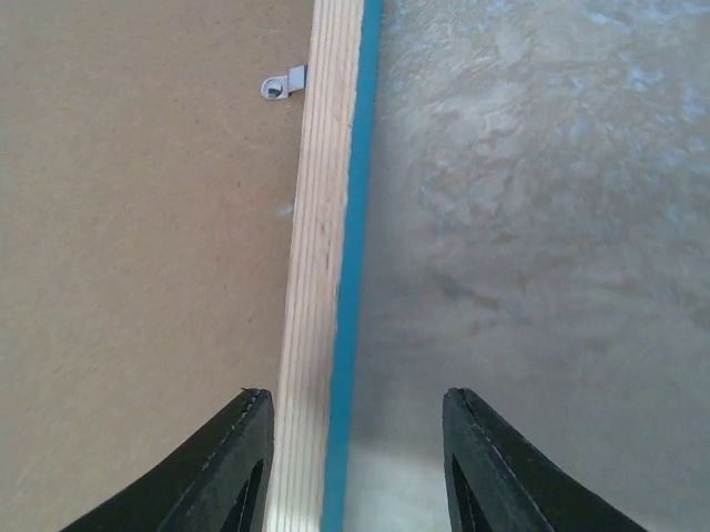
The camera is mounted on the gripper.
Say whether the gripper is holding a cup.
No
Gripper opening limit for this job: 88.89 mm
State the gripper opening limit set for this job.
88.89 mm
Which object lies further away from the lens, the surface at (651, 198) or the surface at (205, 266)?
the surface at (205, 266)
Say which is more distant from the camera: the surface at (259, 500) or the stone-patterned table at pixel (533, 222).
the stone-patterned table at pixel (533, 222)
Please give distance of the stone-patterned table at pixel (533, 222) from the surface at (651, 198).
0.030 meters
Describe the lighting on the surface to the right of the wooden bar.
Soft light reflects off the surface, leaving pale glossy patches, mostly towards the top.
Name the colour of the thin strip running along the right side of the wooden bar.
Blue
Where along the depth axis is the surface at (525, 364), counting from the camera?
0.116 meters
